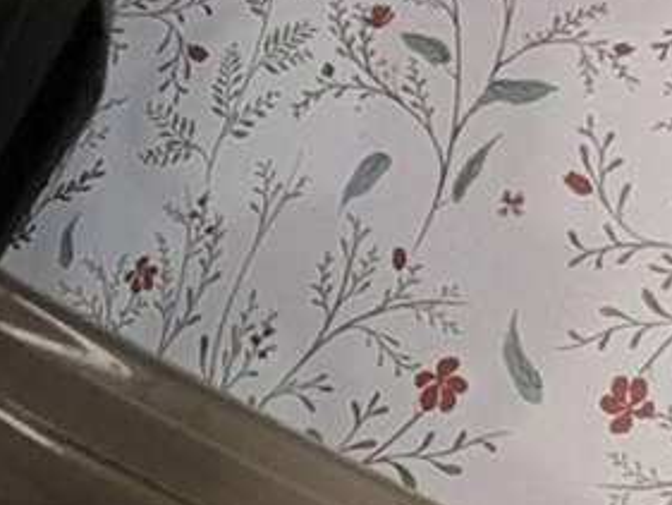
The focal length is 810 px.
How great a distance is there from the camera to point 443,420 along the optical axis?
267 millimetres

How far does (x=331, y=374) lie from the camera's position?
28.0 cm

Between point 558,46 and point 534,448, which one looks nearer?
point 534,448

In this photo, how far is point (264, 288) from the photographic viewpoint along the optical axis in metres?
0.297

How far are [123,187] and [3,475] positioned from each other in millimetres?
253

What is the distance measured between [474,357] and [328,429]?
0.181 feet

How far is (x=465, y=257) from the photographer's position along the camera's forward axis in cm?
28.5

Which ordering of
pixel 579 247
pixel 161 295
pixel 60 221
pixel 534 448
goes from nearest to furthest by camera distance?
pixel 534 448
pixel 579 247
pixel 161 295
pixel 60 221

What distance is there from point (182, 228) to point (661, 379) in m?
0.185

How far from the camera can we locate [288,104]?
324 millimetres

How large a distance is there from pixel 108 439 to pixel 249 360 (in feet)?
0.659

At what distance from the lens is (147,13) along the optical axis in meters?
0.359

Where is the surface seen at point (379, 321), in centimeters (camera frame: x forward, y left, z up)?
(28.3, -1.5, -2.4)

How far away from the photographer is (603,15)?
1.008 ft

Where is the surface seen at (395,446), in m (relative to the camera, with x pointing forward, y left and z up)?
(0.267, -0.021, -0.064)

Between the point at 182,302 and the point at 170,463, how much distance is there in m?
0.216

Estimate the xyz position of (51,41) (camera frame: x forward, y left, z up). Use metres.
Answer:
(0.082, 0.030, 0.023)

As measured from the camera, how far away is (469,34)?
31.7 cm

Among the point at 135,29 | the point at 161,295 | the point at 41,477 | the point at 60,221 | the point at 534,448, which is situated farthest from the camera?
the point at 135,29

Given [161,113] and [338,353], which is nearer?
[338,353]

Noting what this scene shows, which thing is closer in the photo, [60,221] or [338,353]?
[338,353]

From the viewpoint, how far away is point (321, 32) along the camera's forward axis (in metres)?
0.333

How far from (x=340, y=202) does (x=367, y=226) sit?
0.014 meters
